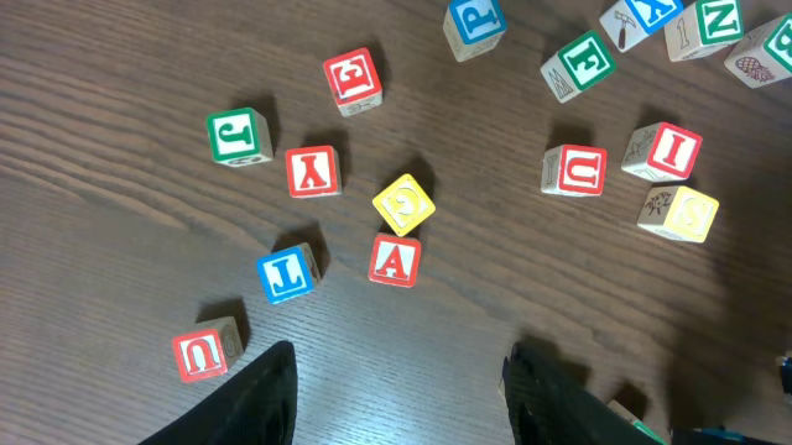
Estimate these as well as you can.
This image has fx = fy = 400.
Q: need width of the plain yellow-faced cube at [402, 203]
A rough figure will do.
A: 3 cm
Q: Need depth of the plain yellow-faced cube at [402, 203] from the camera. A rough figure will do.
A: 26 cm
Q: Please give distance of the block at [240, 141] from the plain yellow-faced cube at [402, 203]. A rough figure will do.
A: 11 cm
